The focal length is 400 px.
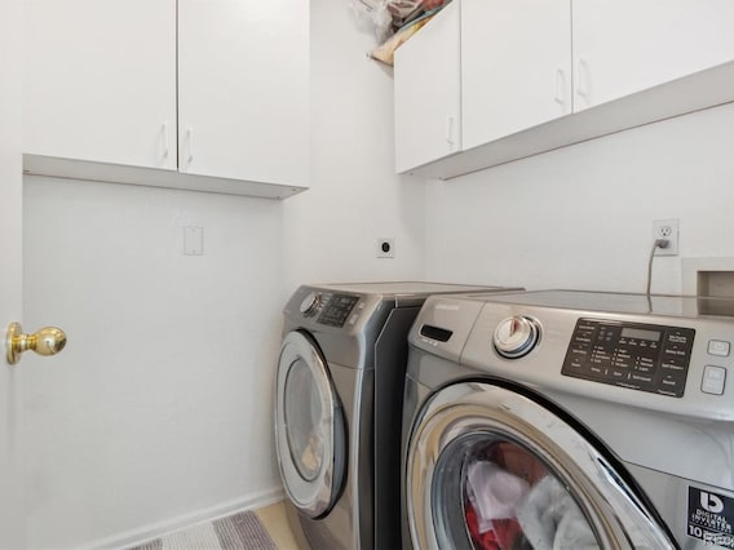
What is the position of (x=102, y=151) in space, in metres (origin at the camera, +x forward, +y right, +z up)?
(1.26, -0.81, 0.38)

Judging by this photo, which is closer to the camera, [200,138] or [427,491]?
[427,491]

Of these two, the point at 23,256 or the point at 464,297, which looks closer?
the point at 464,297

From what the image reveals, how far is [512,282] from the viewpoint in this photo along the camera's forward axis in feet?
5.87

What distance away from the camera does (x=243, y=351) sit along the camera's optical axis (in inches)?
70.9

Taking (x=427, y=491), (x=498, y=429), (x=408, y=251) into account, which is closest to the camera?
(x=498, y=429)

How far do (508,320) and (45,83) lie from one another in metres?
1.42

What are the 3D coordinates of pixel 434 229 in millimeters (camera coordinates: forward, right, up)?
(2228, 376, 253)

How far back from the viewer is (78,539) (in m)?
1.50

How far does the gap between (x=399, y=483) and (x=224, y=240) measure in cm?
118

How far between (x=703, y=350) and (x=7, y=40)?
1249mm

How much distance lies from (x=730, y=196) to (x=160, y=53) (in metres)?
1.80

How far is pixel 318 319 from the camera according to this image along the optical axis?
4.49 feet

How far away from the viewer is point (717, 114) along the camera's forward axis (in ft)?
3.82

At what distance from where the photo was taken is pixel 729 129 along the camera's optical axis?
3.75 ft

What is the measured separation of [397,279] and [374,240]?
0.25 m

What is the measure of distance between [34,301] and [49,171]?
1.48 feet

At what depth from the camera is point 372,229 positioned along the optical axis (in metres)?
2.13

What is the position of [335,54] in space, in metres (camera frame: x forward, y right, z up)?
(2.01, -0.16, 1.09)

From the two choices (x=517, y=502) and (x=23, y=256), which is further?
(x=23, y=256)

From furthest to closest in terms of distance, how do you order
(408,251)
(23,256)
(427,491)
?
(408,251)
(23,256)
(427,491)

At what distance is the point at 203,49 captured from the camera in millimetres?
1396

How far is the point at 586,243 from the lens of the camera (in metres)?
1.50
